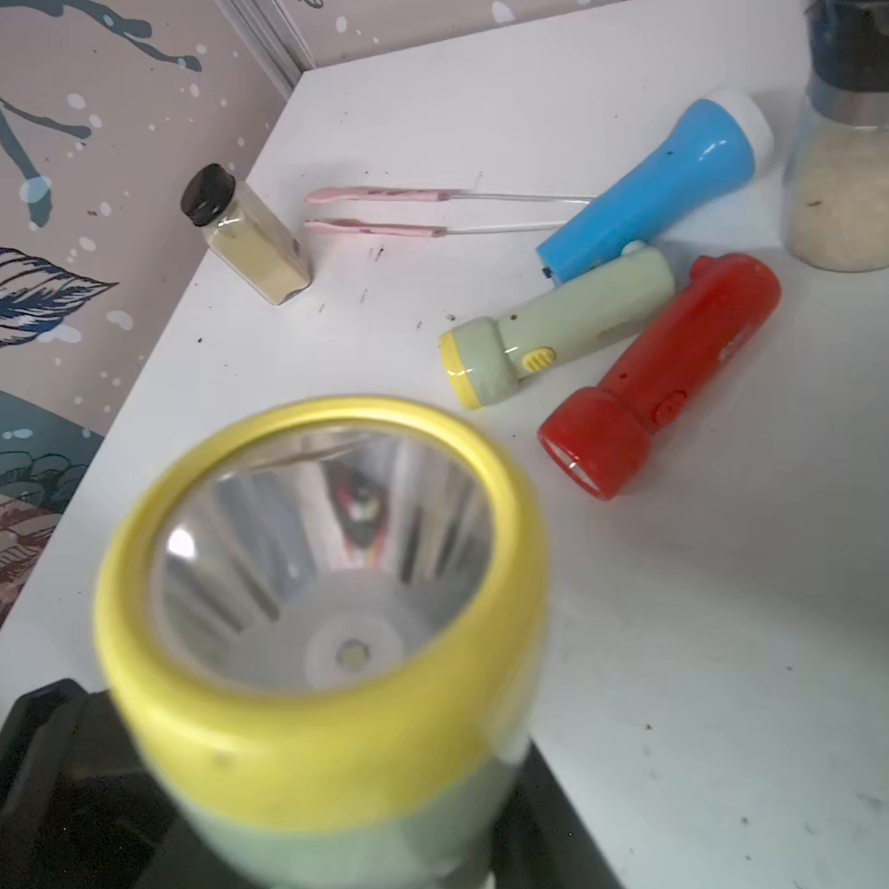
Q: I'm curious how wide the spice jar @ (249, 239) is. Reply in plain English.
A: The spice jar @ (249, 239) is approximately 5.0 cm in width.
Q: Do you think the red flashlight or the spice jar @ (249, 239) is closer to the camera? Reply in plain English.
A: In this photo, of the red flashlight and the spice jar @ (249, 239), the one closer to the camera is the red flashlight.
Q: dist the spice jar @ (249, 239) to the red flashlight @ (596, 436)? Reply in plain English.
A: The segment joining the spice jar @ (249, 239) and the red flashlight @ (596, 436) has a length of 28.8 cm.
